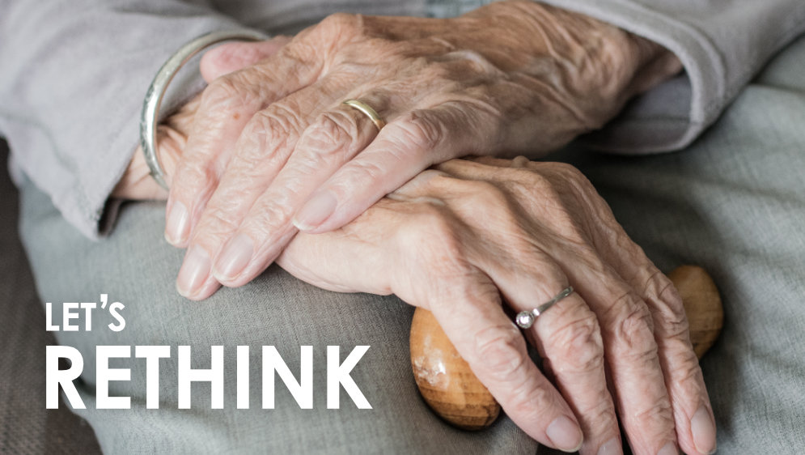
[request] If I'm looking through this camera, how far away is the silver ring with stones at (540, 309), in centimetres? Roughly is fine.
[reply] 28 centimetres
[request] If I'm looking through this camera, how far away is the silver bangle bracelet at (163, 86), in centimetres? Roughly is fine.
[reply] 36 centimetres
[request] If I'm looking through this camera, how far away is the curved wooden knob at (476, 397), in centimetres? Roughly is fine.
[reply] 29 centimetres
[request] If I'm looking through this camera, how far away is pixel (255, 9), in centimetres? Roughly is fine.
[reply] 44 centimetres
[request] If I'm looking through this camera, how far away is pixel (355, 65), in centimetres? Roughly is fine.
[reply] 35 centimetres
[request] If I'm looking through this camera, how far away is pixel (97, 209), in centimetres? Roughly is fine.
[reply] 37 centimetres
